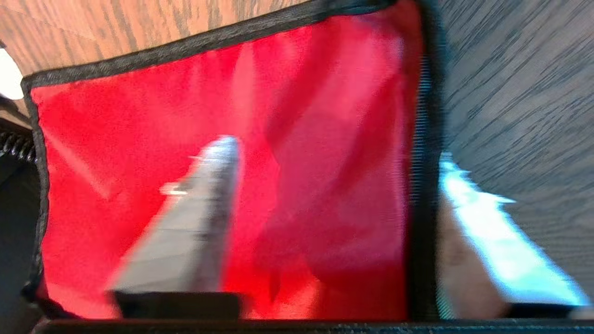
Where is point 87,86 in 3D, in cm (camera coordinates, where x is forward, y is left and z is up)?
(19.2, 13.6, 5.4)

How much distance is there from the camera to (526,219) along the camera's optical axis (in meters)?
0.20

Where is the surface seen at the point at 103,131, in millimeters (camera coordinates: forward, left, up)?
(193, 126, 25)

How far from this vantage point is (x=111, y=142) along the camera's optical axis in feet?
0.63

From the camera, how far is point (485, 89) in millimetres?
149

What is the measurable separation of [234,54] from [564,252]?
24.4cm

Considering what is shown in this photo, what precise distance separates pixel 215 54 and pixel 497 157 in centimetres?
17.0

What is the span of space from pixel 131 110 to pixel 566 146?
24.7cm

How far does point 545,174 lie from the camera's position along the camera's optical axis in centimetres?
17.0

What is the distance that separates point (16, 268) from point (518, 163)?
0.45 m

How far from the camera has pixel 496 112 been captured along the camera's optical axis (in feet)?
0.51

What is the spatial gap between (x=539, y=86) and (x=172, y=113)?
0.19 m

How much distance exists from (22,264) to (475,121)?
0.42m

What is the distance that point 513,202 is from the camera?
0.19m

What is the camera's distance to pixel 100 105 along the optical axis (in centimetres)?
19.2

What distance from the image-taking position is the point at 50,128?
20.4 cm

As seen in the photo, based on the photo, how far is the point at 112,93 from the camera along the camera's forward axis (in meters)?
0.19

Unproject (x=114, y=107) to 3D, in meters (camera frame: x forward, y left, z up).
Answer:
(0.188, 0.116, 0.039)
